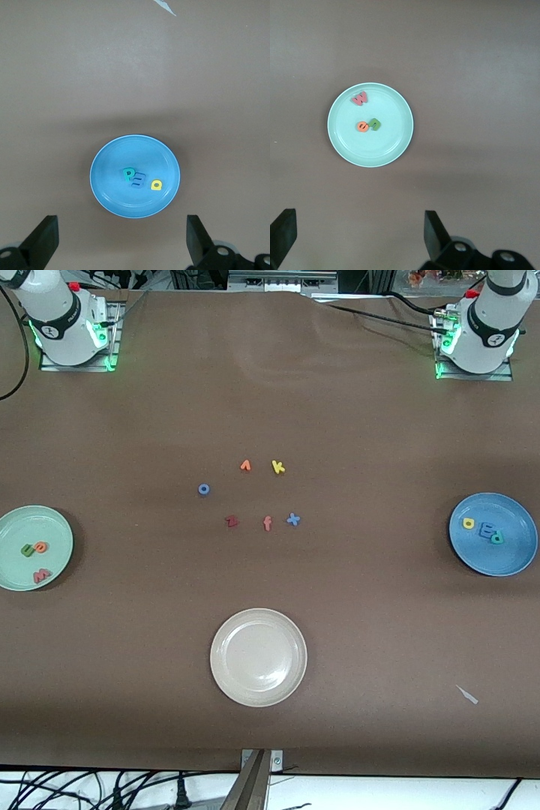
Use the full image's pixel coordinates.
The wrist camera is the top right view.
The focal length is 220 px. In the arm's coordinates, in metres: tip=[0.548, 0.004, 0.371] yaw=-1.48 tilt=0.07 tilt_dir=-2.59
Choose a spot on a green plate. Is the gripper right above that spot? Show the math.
Green plate: pixel (389, 147)
Spot straight below the gripper: (366, 134)
Gap right in the picture ≈ 0.056 m
Gap up in the picture ≈ -0.035 m
Picture right, in the arm's axes = (cos(yaw), sin(yaw)) = (cos(-1.48), sin(-1.48)) = (0.091, -0.996)
Picture up, in the arm's axes = (-sin(yaw), cos(yaw)) = (0.996, 0.091)
Move = gap right · picture right + gap up · picture up = 0.056 · (0.091, -0.996) + (-0.035) · (0.996, 0.091) = (-0.030, -0.059) m
New position = tip + move = (0.548, 0.004) + (-0.030, -0.059) = (0.518, -0.055) m
Distance to move = √((-0.030)² + (-0.059)²) = 0.066 m
Lined up (within 0.02 m)? 0.066 ≥ 0.02, so no
